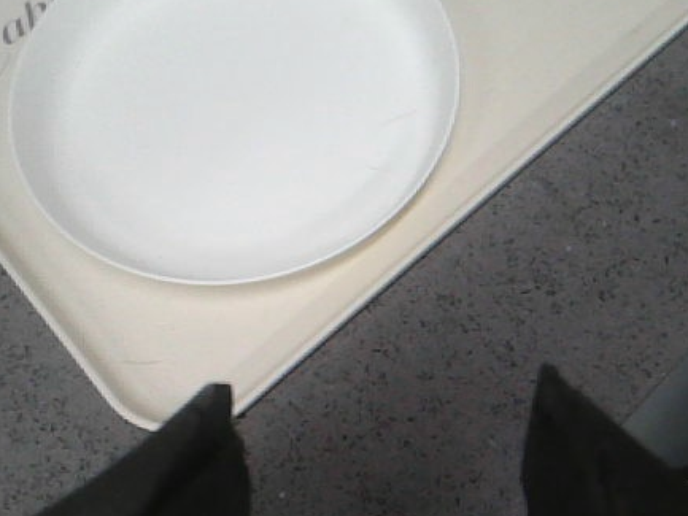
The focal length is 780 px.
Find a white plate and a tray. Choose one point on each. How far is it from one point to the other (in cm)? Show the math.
White plate: at (234, 99), depth ~ 33.7 cm
Tray: at (558, 7), depth ~ 35.0 cm
Gap in the image plane ~ 14.9 cm
Depth gap = 35.0 - 33.7 = 1.3 cm
Straight-line distance = sqrt(gap in the image plane**2 + depth gap**2) = sqrt(14.9**2 + 1.3**2) = 15.0 cm
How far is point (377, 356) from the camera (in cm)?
29.1
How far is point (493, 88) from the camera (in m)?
0.334
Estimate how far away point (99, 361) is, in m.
0.292
